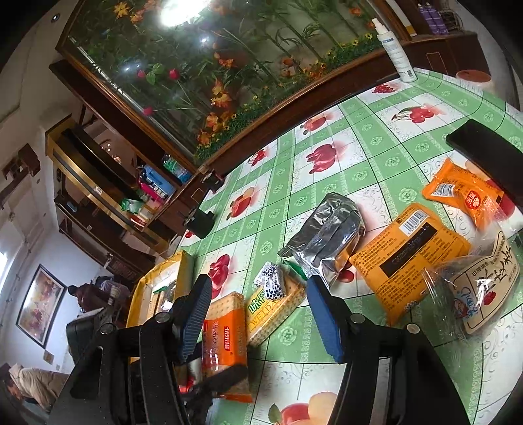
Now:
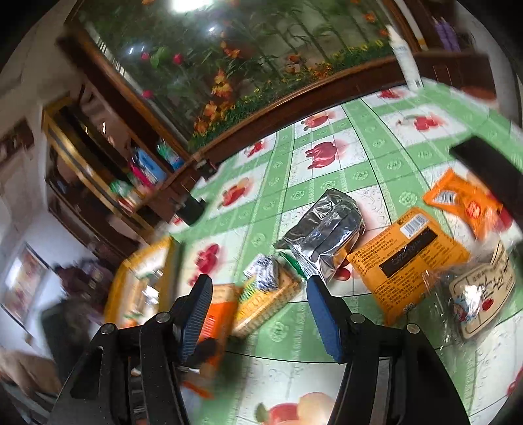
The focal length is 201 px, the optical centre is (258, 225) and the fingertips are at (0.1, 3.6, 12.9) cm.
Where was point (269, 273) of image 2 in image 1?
[275, 282]
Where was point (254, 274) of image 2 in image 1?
[261, 283]
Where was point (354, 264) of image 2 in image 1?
[356, 266]
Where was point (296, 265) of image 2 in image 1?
[301, 271]
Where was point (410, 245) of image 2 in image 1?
[409, 243]
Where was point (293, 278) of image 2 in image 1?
[299, 284]
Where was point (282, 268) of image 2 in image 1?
[287, 276]
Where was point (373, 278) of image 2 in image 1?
[375, 278]
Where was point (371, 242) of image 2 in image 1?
[372, 242]
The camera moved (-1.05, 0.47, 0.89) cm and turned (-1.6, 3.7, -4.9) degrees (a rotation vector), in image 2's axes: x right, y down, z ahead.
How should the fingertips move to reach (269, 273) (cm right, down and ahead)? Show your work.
In image 1: (275, 282)
Lens distortion: small
With the camera's turn undone = (275, 282) rotated by (1.6, -3.7, 4.9) degrees = (257, 277)
Disparity in x = 257 − 269 = -12 px
Pixels from centre = 257 − 258 = -1 px
Depth = (focal length × move right − pixels from centre × move ahead) / disparity = (201 × (-1.05) − (-1) × 0.89) / (-12) = (-211.05 − (-0.89)) / (-12) = -210.16 / (-12) = 17.5 cm
Right of the camera = (x − centre x) × depth / focal length = (269 − 258) × 17.5 / 201 = 1.0 cm
Down from the camera = (y − centre y) × depth / focal length = (273 − 225) × 17.5 / 201 = 4.2 cm
From the fingertips = (right, down, depth) − fingertips = (1.0, 4.2, 17.5) − (0.1, 3.6, 12.9) = (0.9, 0.6, 4.6) cm
If I closed now, would that point be between the fingertips? no
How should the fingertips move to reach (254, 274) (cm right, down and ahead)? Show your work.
In image 1: (261, 283)
Lens distortion: too large to triangulate
Estimated depth ≈ 21.7 cm
Right of the camera = (x − centre x) × depth / focal length = (254 − 258) × 21.7 / 201 = -0.4 cm
Down from the camera = (y − centre y) × depth / focal length = (274 − 225) × 21.7 / 201 = 5.3 cm
From the fingertips = (right, down, depth) − fingertips = (-0.4, 5.3, 21.7) − (0.1, 3.6, 12.9) = (-0.5, 1.7, 8.8) cm
If I closed now, would that point be between the fingertips? no
